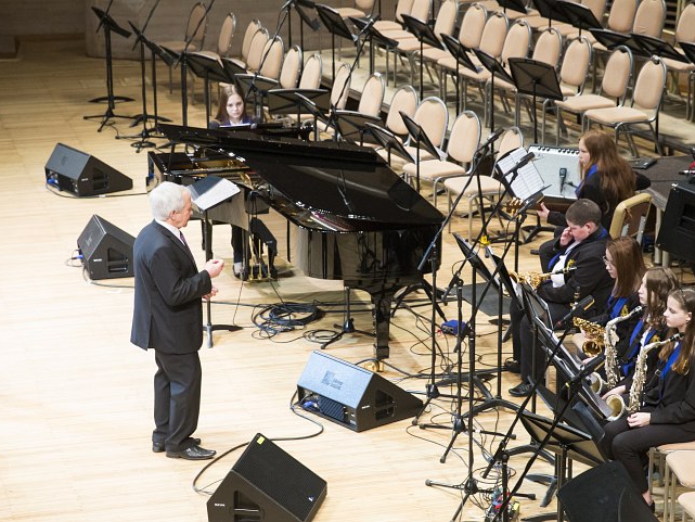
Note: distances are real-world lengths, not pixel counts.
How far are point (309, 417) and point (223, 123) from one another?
11.1 ft

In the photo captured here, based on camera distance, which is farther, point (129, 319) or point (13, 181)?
point (13, 181)

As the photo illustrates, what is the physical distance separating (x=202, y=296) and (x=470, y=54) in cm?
703

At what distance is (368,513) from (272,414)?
1227mm

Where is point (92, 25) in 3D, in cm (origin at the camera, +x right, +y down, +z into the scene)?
(-315, -291, 1645)

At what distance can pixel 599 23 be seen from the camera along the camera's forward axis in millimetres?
10526

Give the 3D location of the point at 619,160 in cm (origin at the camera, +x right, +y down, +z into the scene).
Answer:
(166, -61, 803)

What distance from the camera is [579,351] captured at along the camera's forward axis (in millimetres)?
6658

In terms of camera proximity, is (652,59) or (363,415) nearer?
(363,415)

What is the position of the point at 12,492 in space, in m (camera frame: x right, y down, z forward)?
(-1.56, 1.07, 6.19)

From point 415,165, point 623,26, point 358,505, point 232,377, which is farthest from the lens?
point 623,26

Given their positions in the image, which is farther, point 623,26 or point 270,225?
point 623,26

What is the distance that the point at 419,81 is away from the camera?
1364 centimetres

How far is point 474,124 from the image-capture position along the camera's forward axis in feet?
32.0

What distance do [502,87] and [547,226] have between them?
1.73m

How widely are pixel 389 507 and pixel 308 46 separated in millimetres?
11242

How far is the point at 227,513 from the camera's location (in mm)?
5760

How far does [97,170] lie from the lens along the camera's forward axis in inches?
433

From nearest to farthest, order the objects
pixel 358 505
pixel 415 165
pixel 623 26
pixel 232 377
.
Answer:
pixel 358 505, pixel 232 377, pixel 415 165, pixel 623 26

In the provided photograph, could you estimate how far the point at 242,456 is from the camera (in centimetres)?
573

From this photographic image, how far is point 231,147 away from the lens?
8426 millimetres

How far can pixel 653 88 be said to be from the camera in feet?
32.6

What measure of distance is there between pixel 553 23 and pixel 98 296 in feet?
20.8
